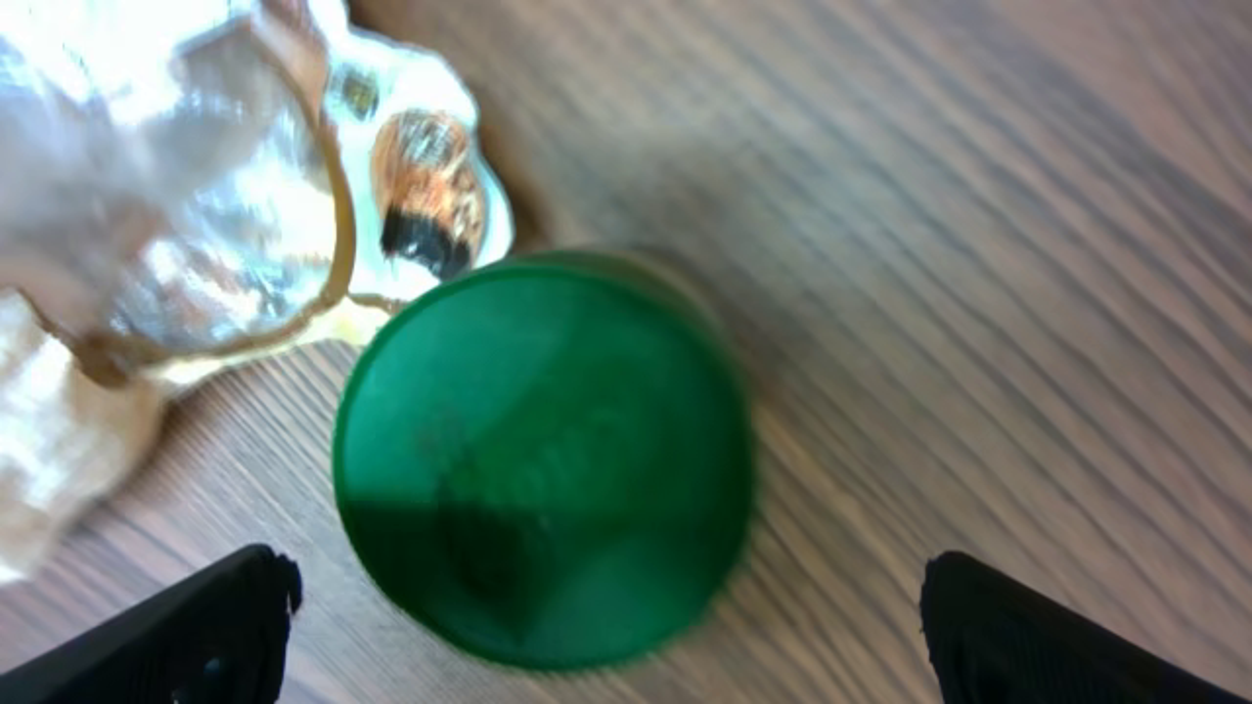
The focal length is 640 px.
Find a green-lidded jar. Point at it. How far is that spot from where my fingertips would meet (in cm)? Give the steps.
Where the fingertips would meet: pixel (619, 582), depth ≈ 9.5 cm
Green-lidded jar: pixel (544, 482), depth ≈ 9.4 cm
Forward = object depth − fingertip depth = 9.4 − 9.5 = -0.1 cm
Right of the fingertips ≈ -1.1 cm
Down from the fingertips ≈ -1.5 cm
Straight-line distance = √(forward² + right² + down²) = √((-0.1)² + (-1.1)² + (-1.5)²) = 1.9 cm
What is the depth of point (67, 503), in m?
0.167
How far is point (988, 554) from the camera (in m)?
0.176
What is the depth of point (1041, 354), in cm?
16.4
